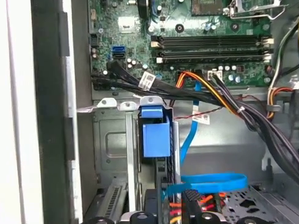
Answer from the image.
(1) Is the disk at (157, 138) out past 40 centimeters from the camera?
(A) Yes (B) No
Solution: B
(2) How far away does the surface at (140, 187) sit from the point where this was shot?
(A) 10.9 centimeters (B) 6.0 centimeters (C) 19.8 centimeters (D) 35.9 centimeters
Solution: C
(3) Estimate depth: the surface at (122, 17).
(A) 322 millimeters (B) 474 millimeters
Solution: A
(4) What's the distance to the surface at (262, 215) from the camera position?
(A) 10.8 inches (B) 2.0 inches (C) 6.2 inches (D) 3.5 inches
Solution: A
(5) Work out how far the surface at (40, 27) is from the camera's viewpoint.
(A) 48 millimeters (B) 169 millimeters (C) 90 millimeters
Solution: B
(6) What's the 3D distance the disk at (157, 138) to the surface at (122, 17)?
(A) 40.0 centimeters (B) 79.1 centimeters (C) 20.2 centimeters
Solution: C
